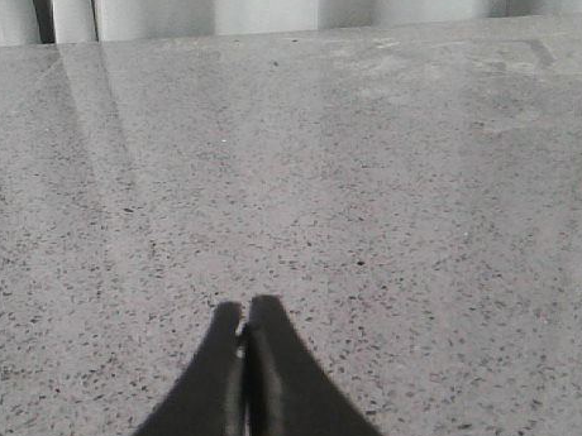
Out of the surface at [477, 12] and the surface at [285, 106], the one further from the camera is the surface at [477, 12].
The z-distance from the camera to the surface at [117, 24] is 622 mm.
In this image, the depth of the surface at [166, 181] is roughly 349 mm.
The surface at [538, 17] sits 644 mm from the camera.
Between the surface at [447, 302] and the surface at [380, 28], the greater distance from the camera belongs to the surface at [380, 28].
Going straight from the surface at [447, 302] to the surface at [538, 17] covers 494 mm.
